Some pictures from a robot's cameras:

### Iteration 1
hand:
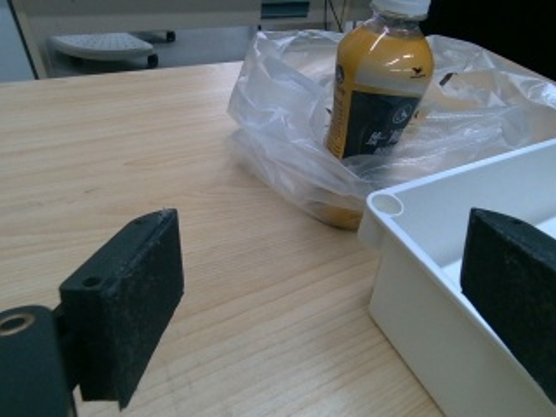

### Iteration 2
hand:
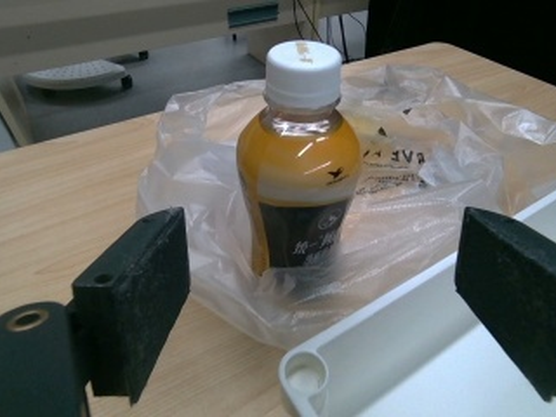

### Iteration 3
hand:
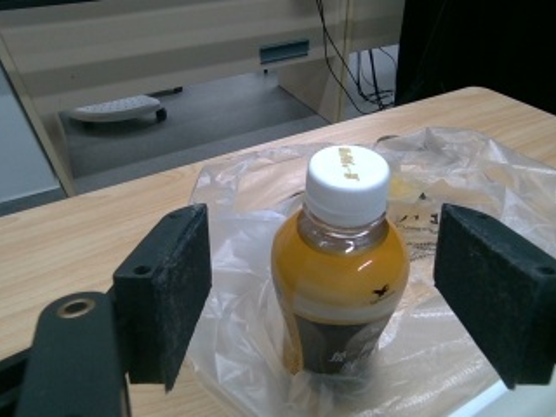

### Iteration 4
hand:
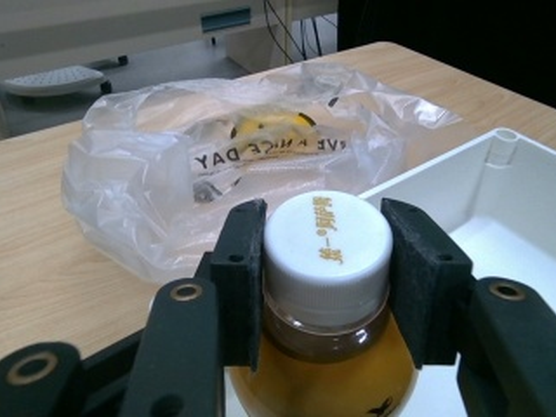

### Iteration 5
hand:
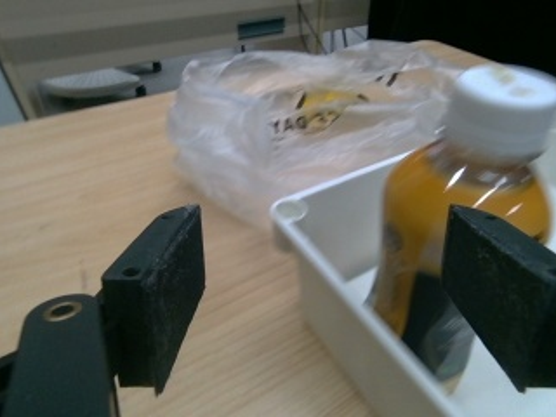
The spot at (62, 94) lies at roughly 1.748 meters from the camera.
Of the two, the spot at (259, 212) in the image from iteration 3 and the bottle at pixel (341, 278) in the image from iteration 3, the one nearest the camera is the bottle at pixel (341, 278) in the image from iteration 3.
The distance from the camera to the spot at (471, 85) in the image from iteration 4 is 0.540 meters.
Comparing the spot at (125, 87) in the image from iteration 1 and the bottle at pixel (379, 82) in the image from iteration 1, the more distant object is the spot at (125, 87) in the image from iteration 1.
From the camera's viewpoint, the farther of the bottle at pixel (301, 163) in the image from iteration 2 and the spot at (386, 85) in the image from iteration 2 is the spot at (386, 85) in the image from iteration 2.
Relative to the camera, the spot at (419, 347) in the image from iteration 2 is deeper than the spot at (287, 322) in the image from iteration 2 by 0.054 meters.
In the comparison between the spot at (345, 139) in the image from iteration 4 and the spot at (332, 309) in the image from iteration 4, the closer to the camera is the spot at (332, 309) in the image from iteration 4.
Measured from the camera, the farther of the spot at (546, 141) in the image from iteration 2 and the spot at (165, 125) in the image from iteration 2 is the spot at (546, 141) in the image from iteration 2.
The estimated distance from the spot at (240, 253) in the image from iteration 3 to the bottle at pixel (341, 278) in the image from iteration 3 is 0.086 meters.
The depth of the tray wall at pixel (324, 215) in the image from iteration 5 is 0.225 meters.
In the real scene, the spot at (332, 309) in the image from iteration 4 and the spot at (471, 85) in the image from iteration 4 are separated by 0.573 meters, point to point.
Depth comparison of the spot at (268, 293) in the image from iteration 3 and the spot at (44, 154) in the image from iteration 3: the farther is the spot at (44, 154) in the image from iteration 3.
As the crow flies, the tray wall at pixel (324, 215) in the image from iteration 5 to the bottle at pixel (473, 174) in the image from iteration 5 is 0.103 meters.
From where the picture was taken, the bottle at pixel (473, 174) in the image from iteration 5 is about 0.132 meters away.
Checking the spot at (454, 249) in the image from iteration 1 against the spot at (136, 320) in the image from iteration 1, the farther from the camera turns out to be the spot at (454, 249) in the image from iteration 1.
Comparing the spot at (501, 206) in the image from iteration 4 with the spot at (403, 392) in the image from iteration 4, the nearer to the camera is the spot at (403, 392) in the image from iteration 4.
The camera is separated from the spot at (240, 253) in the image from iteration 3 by 0.213 meters.
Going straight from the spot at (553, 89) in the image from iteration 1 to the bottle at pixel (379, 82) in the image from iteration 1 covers 0.249 meters.
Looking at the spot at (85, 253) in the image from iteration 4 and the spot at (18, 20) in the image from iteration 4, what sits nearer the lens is the spot at (85, 253) in the image from iteration 4.
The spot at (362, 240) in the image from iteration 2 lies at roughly 0.188 meters from the camera.
